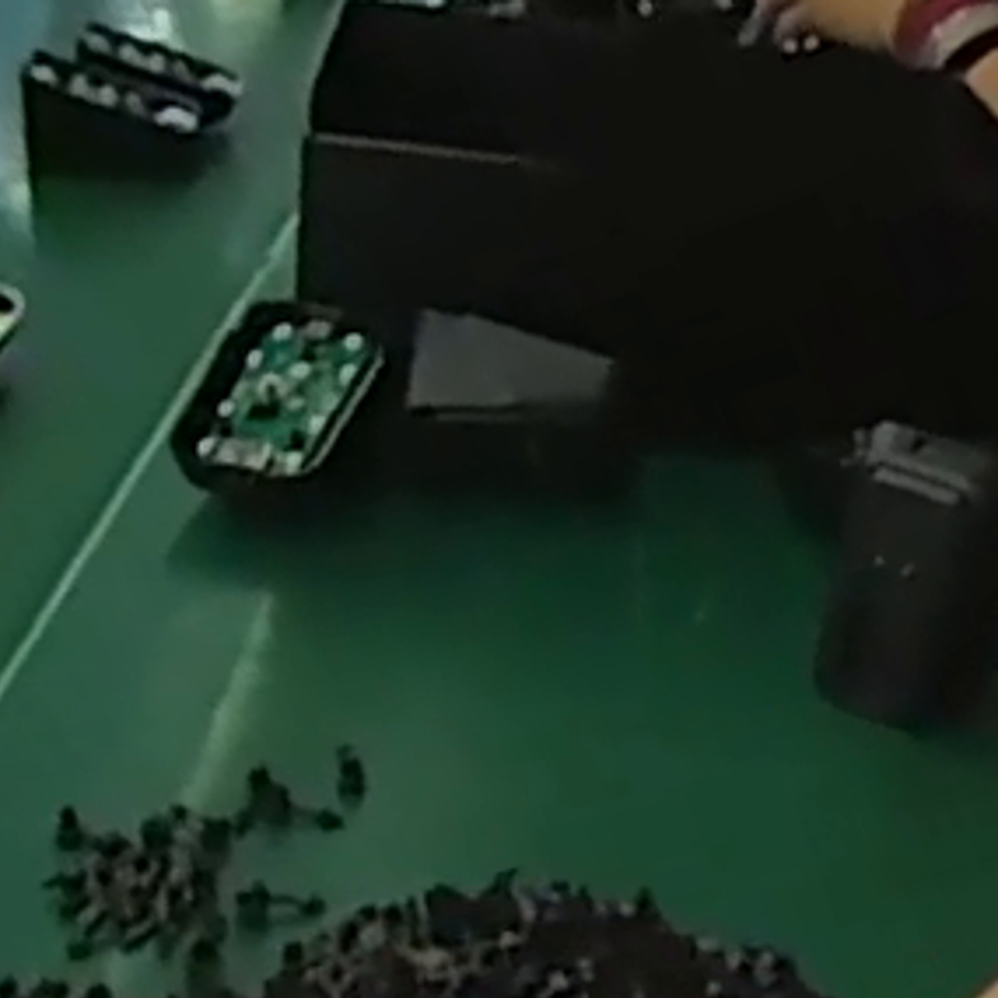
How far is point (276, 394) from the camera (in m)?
0.55
